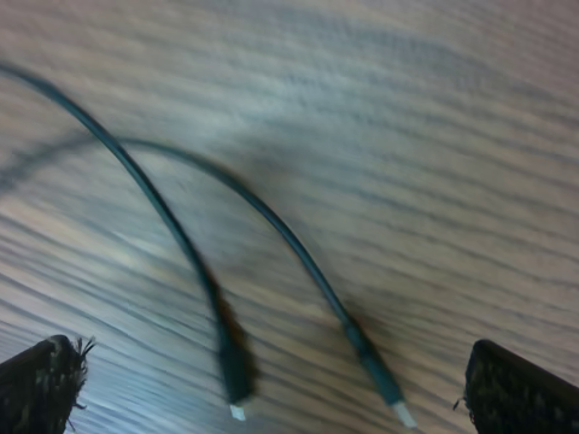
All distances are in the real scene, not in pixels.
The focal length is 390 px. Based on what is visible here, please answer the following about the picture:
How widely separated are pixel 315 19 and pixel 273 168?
6.1 cm

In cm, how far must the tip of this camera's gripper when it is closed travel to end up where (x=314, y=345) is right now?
7.8

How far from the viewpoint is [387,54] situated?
160 mm

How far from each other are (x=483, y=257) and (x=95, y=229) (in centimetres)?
16.4

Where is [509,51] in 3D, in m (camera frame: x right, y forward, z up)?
(0.091, 0.164, 0.069)

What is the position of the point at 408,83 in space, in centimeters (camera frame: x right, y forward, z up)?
(4.9, 16.2, 5.5)

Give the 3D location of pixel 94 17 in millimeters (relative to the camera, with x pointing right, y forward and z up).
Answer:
(-76, 149, 78)

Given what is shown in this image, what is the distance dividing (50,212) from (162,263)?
49 millimetres

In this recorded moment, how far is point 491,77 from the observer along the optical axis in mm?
164

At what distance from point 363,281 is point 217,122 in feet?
0.295

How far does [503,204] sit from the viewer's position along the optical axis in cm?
17.0

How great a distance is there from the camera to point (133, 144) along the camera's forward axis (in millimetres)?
155

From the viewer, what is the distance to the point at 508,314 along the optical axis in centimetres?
17.5

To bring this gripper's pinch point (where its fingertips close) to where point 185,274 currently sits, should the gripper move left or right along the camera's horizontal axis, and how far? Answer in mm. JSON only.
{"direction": "left", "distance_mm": 41}

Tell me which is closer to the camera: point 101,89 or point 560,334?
point 101,89

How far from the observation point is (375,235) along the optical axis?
167 mm

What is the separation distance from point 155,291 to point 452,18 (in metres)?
0.166

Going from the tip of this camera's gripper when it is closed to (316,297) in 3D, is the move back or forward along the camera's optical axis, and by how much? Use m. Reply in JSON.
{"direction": "forward", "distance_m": 0.072}

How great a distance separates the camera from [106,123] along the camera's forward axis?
0.502ft

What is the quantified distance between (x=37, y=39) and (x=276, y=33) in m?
0.093

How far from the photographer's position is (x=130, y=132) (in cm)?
15.4

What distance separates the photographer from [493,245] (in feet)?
0.563

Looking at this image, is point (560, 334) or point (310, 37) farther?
point (560, 334)

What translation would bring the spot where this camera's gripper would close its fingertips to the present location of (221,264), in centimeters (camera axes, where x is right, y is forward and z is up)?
(-2.6, 6.8, 1.5)
